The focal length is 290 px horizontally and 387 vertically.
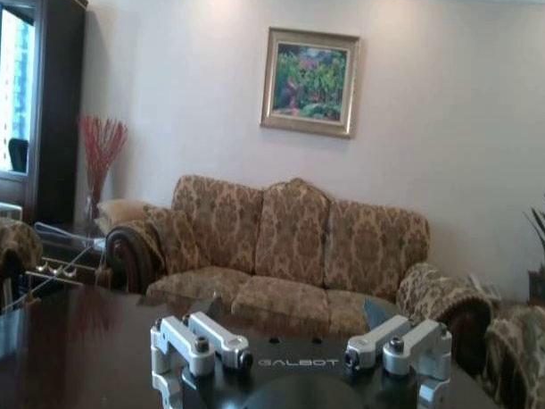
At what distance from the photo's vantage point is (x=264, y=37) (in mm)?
2604

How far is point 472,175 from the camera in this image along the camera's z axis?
238.1 centimetres

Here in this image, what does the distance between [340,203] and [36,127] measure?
2.552 meters

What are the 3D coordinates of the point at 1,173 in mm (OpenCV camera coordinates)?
(-2345, -198, 2500)

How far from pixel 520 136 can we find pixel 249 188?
7.301 ft

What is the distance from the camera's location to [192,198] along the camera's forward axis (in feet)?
7.781

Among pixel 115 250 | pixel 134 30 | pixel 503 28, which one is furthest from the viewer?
pixel 134 30

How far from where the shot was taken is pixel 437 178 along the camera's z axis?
2.417 meters

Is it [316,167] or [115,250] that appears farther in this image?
[316,167]

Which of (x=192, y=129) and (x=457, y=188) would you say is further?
(x=192, y=129)

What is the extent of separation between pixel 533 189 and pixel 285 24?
2.295 metres

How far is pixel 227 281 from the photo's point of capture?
1.906 metres

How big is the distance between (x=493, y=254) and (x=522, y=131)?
78.1 cm

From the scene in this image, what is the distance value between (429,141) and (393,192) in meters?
0.430

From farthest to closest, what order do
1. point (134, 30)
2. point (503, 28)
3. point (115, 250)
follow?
point (134, 30) > point (503, 28) > point (115, 250)

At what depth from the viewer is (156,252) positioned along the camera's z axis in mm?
1852

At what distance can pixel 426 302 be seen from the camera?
1649 mm

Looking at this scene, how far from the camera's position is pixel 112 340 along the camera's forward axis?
37.72 inches

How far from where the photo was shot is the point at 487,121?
93.17 inches

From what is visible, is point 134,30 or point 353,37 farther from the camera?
point 134,30

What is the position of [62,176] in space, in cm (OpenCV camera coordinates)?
(-195.8, -19.6, 269.6)

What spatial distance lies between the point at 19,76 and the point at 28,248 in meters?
1.696

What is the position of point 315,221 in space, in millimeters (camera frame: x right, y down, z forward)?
(332, 96, 2267)
